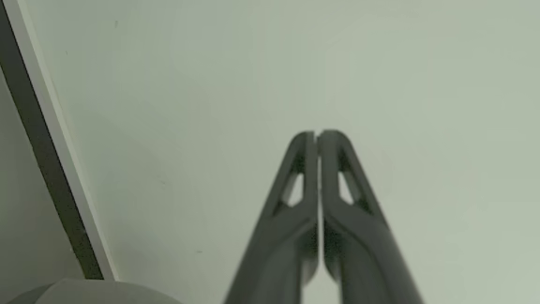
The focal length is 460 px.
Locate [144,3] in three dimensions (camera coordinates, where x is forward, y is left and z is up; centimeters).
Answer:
(65.2, 17.8, 21.3)

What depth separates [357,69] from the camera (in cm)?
68.1

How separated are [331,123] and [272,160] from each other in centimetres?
12.7

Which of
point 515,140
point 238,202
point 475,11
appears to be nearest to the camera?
point 475,11

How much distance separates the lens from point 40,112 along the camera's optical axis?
779mm

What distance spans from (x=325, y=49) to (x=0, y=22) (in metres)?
0.486

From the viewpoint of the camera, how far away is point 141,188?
2.861ft

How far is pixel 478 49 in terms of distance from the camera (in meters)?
0.640

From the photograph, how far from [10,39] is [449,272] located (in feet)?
2.934

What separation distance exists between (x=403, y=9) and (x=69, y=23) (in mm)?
490

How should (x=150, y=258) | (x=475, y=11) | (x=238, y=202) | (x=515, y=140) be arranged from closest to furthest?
(x=475, y=11) < (x=515, y=140) < (x=238, y=202) < (x=150, y=258)

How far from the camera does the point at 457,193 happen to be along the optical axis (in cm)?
80.4

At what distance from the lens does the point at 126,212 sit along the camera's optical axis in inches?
35.98

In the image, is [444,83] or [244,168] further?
[244,168]

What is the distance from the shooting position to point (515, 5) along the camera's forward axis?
0.595 m

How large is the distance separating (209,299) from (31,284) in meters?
0.359

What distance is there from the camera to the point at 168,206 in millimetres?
892

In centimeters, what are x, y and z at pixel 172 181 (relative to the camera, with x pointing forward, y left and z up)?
(85.3, 17.5, -5.2)

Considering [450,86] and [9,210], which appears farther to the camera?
[9,210]

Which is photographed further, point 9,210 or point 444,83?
point 9,210

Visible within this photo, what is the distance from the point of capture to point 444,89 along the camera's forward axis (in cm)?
68.6

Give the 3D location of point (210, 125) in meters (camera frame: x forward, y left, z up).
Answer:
(0.768, 0.097, 0.045)

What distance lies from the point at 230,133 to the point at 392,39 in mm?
306
